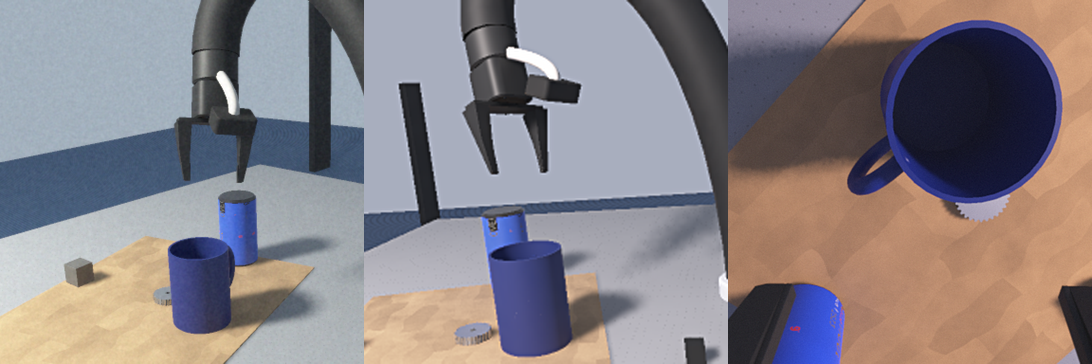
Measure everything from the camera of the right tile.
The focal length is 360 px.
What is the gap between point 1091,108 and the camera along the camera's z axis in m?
0.284

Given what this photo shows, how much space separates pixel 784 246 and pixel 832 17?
17.6 centimetres

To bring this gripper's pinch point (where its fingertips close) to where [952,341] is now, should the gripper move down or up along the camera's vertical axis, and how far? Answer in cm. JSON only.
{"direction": "down", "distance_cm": 12.2}

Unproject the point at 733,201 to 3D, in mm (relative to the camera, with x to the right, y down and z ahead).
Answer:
(-132, 14, 279)

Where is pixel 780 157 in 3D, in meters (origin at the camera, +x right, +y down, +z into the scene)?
(-0.095, -0.018, 0.272)

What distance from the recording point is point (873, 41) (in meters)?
0.254

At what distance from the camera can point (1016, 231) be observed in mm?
311

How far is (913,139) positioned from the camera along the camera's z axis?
27.3cm

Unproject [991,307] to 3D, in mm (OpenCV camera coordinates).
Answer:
(76, 117, 333)

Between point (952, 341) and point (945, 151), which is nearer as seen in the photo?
point (945, 151)

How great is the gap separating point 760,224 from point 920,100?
15.5 cm

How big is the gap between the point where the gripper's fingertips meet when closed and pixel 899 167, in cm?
9.9

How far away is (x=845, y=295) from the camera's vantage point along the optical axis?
313 millimetres

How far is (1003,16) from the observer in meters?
0.257

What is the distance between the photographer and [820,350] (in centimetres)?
24.3

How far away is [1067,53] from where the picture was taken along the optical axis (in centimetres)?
26.9

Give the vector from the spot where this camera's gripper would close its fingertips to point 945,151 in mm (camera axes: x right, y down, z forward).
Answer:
(23, -52, 181)

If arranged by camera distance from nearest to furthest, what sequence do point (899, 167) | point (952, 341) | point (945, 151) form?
1. point (899, 167)
2. point (945, 151)
3. point (952, 341)

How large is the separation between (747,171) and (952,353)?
245 mm

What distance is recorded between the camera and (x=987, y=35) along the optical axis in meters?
0.177

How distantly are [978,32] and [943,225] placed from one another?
0.551 feet

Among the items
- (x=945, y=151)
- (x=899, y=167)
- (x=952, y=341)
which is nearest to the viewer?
(x=899, y=167)

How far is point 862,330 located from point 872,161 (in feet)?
0.553

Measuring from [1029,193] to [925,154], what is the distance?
105 millimetres

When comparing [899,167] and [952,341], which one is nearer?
[899,167]
